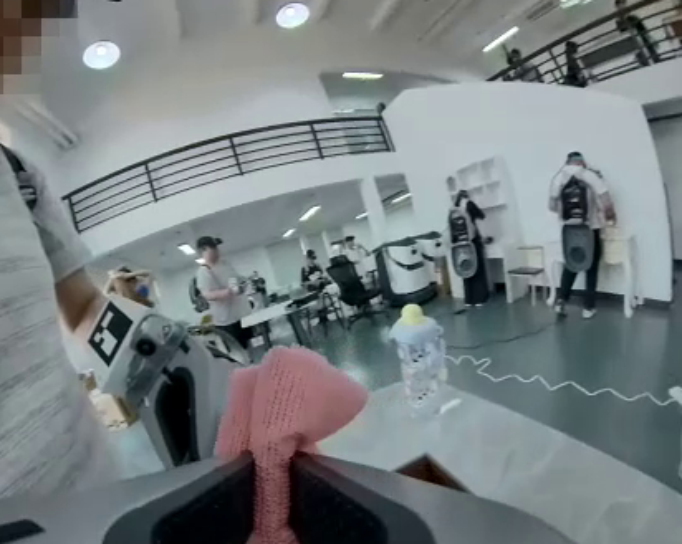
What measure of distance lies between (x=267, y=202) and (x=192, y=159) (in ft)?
4.894

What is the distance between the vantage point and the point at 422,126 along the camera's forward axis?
4.196 m

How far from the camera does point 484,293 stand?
3.650m

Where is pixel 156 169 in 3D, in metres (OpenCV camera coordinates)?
(-2.873, -1.874, 3.403)

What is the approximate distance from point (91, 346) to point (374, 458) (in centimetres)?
48.7

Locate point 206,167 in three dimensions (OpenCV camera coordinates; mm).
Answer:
(-2150, -1872, 3816)

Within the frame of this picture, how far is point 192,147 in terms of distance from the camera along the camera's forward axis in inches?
146.49

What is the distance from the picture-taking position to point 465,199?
3826 millimetres

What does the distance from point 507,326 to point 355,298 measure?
2.057 m

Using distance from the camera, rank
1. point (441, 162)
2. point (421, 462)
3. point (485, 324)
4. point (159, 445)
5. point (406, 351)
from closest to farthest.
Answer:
point (159, 445), point (421, 462), point (406, 351), point (485, 324), point (441, 162)

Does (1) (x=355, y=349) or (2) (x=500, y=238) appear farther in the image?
(2) (x=500, y=238)

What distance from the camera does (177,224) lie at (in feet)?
11.718

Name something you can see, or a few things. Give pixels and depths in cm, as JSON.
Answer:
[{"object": "pink cloth", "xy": [278, 399], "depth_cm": 9.0}]

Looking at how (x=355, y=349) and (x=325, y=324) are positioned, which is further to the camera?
(x=325, y=324)

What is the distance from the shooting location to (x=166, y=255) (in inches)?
175.67

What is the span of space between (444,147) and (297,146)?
2456mm

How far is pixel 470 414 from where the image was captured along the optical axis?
0.463 meters

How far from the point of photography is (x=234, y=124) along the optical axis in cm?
406.3
